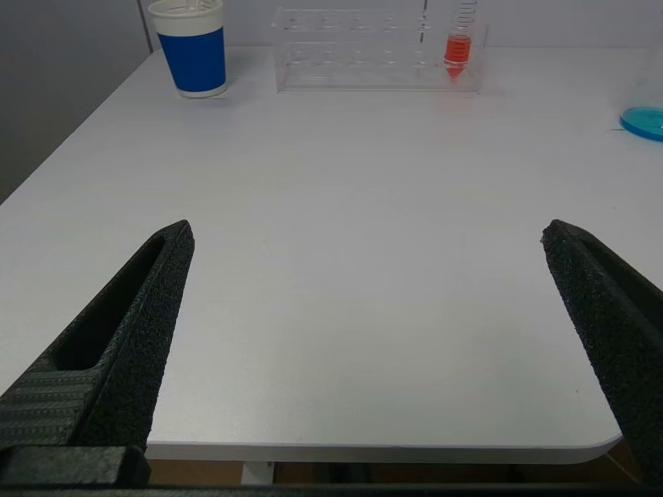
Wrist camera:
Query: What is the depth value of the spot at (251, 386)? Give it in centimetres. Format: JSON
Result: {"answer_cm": 23}
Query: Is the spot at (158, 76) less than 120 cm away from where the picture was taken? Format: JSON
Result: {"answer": true}
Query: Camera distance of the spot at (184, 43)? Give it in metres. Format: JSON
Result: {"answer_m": 0.47}
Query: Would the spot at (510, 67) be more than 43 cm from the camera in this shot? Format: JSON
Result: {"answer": true}
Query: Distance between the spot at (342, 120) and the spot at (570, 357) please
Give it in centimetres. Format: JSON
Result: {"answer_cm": 32}
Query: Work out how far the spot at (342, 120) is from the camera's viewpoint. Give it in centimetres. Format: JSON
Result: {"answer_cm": 47}
